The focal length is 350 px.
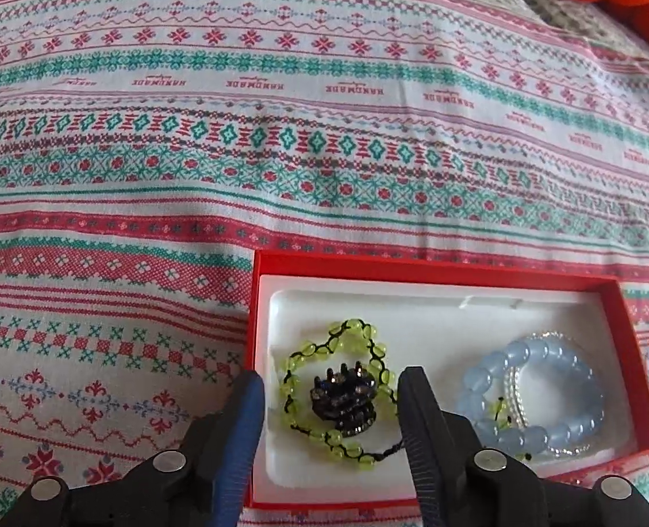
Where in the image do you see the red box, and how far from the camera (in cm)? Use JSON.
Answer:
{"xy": [427, 272], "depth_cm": 17.4}

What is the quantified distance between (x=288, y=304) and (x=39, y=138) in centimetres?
20.8

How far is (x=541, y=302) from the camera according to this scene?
18.4cm

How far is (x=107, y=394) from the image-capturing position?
15.9 cm

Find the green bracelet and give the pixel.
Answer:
(334, 436)

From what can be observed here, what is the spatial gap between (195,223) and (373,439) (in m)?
0.140

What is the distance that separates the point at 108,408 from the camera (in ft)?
0.515

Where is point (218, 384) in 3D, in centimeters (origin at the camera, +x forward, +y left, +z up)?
(18.0, 4.8, -5.5)

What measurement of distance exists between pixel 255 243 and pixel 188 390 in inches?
3.31

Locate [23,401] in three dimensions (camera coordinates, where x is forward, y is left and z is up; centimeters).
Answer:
(14.6, 13.7, -6.2)

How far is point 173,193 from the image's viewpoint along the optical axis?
0.218 m

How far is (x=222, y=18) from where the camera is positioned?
0.311 meters

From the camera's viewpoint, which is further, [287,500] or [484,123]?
[484,123]

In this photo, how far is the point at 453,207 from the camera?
24.4 centimetres

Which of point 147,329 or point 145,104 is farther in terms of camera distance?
point 145,104

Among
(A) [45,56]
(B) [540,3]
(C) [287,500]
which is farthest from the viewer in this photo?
(B) [540,3]

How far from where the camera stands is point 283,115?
259mm

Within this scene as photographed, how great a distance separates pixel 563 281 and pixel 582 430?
7.3 centimetres

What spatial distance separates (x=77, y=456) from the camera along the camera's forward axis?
0.142m
